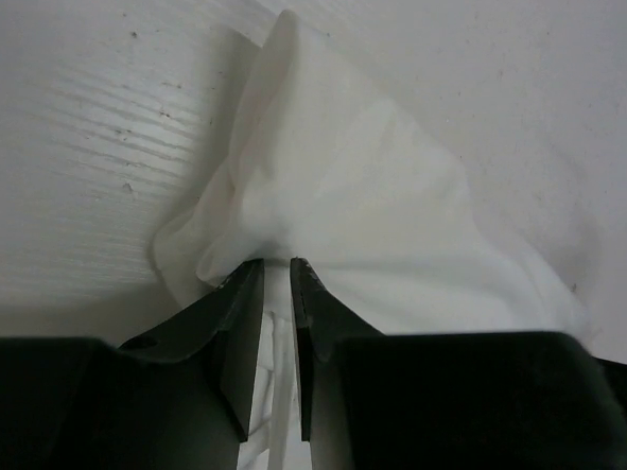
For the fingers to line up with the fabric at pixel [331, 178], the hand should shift 2 cm right.
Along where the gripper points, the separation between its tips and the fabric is 4 cm.
